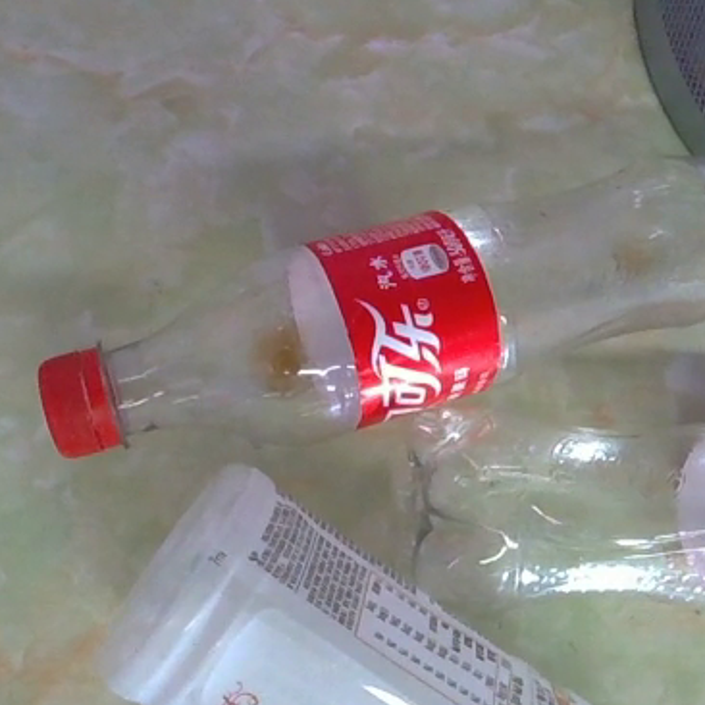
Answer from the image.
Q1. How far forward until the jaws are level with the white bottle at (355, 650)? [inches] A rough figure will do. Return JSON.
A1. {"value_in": 2}

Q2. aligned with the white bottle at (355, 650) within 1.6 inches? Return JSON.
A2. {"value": false}

